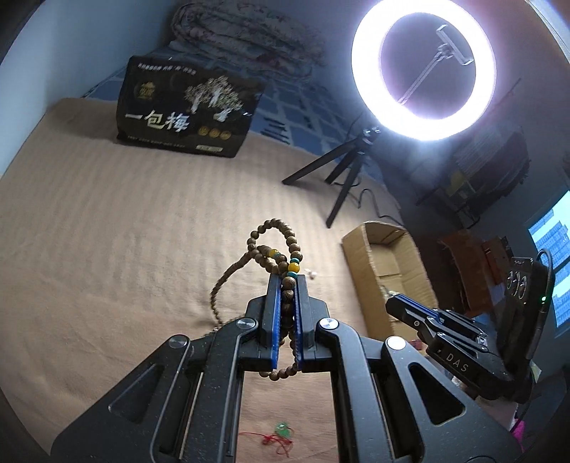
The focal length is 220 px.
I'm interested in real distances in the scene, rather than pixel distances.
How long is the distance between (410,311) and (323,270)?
0.623ft

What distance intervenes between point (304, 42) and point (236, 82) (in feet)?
2.41

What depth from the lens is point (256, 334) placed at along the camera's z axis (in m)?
0.07

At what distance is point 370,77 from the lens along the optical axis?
241 millimetres

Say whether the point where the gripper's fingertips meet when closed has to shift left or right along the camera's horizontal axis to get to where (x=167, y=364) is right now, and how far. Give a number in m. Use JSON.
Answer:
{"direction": "left", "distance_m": 0.036}

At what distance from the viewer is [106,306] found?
0.17 meters

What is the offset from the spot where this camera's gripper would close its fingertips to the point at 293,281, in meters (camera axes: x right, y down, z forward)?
(0.004, -0.006, -0.021)

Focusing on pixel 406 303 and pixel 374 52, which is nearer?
pixel 406 303

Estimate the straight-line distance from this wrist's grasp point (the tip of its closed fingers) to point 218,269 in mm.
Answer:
162

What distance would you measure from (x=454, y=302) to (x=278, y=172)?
1589 mm

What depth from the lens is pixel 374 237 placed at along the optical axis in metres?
0.43

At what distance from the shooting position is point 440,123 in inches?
10.85

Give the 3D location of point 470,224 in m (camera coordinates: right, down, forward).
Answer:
(2.552, -0.003, 2.253)

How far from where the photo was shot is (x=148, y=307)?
196mm

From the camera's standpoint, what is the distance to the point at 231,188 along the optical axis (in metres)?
0.35

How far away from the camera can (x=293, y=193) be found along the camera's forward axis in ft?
1.38

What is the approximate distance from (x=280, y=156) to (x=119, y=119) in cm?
33.7

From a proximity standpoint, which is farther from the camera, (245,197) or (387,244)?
(387,244)

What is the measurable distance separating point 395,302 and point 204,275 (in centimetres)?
21.6

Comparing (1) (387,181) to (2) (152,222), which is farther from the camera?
(1) (387,181)

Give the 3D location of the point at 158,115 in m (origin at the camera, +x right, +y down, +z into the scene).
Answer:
(-0.201, -0.172, 0.272)

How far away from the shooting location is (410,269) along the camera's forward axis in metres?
0.42

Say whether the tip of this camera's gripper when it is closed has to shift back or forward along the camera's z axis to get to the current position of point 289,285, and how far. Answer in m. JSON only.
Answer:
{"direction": "back", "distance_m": 0.022}

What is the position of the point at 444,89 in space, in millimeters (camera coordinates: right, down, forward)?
(253, -215, 230)

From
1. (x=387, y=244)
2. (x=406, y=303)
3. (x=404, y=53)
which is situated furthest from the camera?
(x=387, y=244)

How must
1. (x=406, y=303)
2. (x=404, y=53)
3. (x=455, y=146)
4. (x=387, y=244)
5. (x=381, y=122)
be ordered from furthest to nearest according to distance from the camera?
1. (x=455, y=146)
2. (x=387, y=244)
3. (x=381, y=122)
4. (x=404, y=53)
5. (x=406, y=303)

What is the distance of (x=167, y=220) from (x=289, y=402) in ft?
0.93
